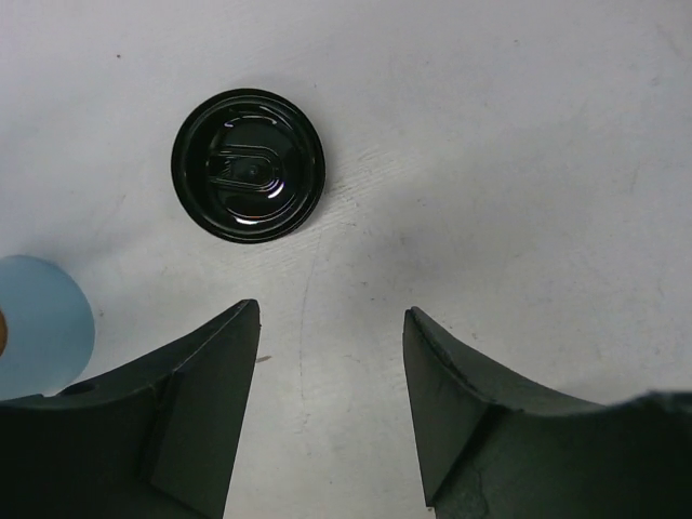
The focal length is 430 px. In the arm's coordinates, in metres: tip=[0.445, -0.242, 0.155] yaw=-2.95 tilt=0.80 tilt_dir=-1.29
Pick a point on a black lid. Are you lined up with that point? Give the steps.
Black lid: at (249, 156)
Spot straight below the gripper: (357, 271)
Gap right in the picture ~ -0.065 m
Gap up in the picture ~ 0.073 m
Picture right, in the arm's axes = (cos(yaw), sin(yaw)) = (cos(-2.95), sin(-2.95)) = (-0.982, -0.190)
Picture up, in the arm's axes = (-sin(yaw), cos(yaw)) = (0.190, -0.982)
Move = gap right * picture right + gap up * picture up = -0.065 * (-0.982, -0.190) + 0.073 * (0.190, -0.982) = (0.078, -0.059) m
Goal = tip + move = (0.445, -0.242) + (0.078, -0.059) = (0.523, -0.301) m
Distance to move = sqrt(0.078**2 + (-0.059)**2) = 0.098 m
Lined up (within 0.02 m)? 0.098 >= 0.02, so no
